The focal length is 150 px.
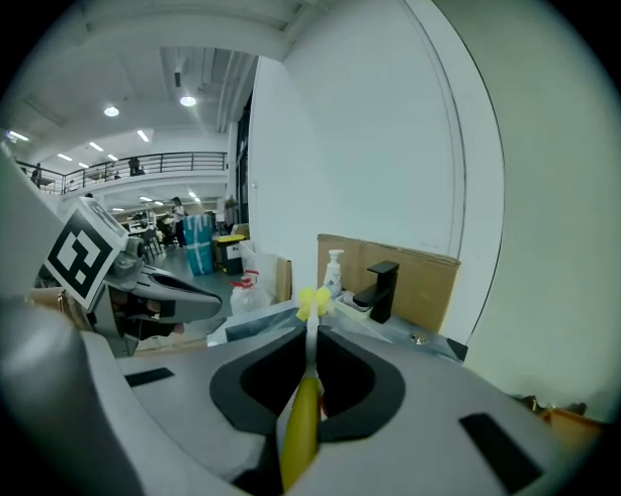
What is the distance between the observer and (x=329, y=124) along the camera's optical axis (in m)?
0.64

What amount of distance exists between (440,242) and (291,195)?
0.91 m

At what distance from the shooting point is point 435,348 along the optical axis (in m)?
0.26

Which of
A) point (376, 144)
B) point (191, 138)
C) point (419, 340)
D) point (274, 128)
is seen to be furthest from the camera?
point (191, 138)

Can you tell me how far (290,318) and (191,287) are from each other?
1.195ft

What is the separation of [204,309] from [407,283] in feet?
1.58

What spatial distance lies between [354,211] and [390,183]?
0.600 ft

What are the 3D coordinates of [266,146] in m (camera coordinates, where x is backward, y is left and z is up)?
(-1.400, 0.461, 1.054)

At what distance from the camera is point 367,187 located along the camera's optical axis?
1.728ft

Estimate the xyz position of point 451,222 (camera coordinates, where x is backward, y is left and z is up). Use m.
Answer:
(-0.313, -0.371, 0.069)

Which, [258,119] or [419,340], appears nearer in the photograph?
[419,340]

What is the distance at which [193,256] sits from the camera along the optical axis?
6.308ft

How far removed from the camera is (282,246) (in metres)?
1.23

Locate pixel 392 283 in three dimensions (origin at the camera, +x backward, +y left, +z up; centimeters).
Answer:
(-36.5, -21.6, -9.3)

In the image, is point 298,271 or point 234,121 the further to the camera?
point 234,121

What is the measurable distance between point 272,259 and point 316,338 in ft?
3.93

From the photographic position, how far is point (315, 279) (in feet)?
2.87

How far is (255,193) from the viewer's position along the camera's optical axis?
1.81 m

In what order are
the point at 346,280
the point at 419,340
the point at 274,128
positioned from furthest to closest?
1. the point at 274,128
2. the point at 346,280
3. the point at 419,340

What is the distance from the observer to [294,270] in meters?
1.09

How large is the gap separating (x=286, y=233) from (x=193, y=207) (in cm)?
578.5

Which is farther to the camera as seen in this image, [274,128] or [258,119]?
[258,119]

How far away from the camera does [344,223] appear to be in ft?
2.12
